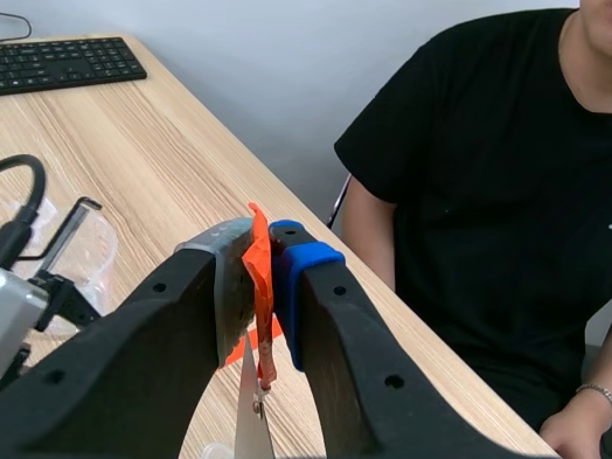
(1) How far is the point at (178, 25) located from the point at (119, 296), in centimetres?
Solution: 56.6 centimeters
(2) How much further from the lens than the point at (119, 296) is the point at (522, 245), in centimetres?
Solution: 14.5 centimeters
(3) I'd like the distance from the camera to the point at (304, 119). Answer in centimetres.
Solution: 94.4 centimeters
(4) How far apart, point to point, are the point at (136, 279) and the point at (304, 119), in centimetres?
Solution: 56.9 centimeters
